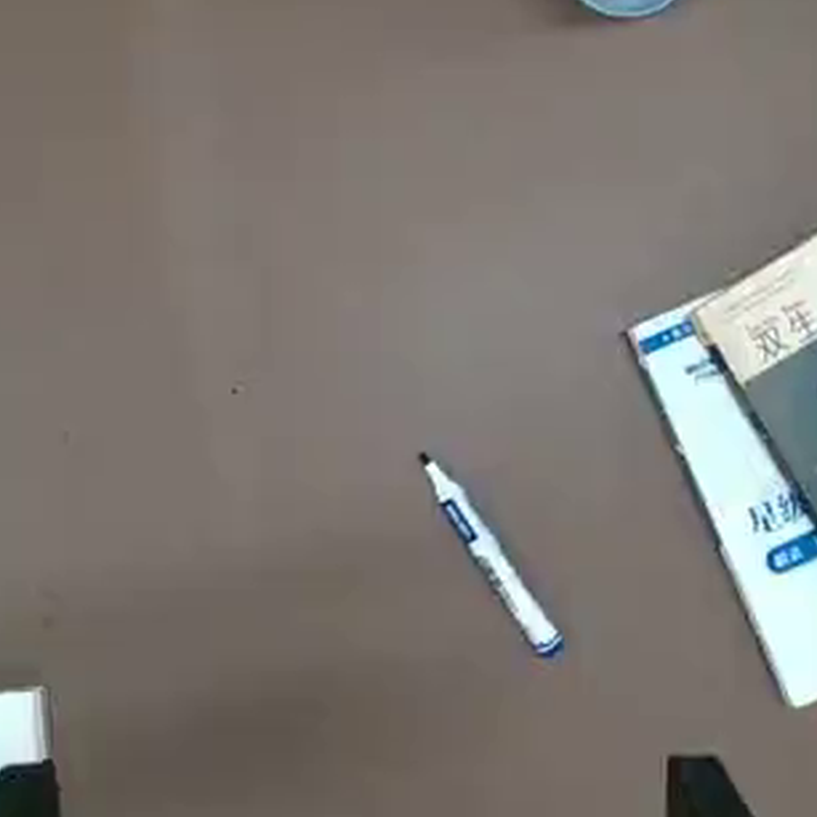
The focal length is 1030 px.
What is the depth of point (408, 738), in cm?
59.8
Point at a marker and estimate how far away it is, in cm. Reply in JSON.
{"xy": [483, 544], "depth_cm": 58.9}
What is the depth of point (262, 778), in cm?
59.6
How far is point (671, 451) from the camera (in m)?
0.604
